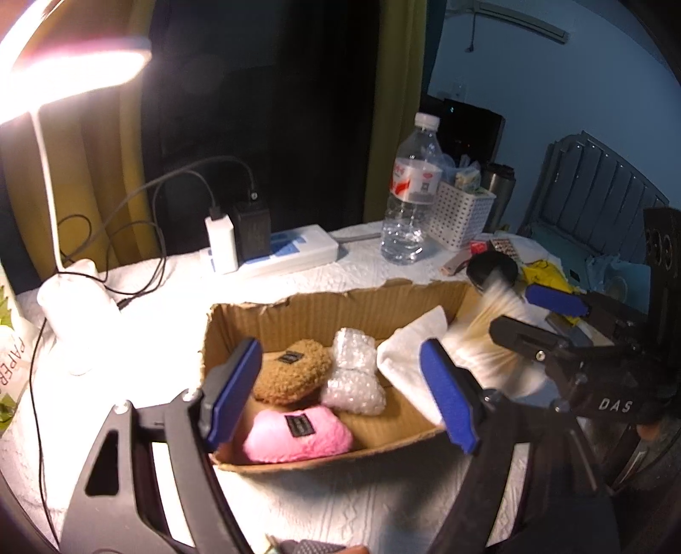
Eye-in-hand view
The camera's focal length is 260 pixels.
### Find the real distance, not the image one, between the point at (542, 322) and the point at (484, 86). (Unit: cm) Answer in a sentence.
In the real scene, the point at (542, 322) and the point at (484, 86) are separated by 197.9 cm, point to point.

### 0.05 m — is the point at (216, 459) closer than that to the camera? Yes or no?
no

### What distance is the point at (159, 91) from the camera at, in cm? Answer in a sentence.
The point at (159, 91) lies at roughly 37.6 cm from the camera.

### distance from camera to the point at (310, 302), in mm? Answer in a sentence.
Seen from the camera, the point at (310, 302) lies at a depth of 217 mm.

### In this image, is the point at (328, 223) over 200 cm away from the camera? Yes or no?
no

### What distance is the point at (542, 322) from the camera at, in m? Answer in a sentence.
The point at (542, 322) is at a depth of 0.315 m.

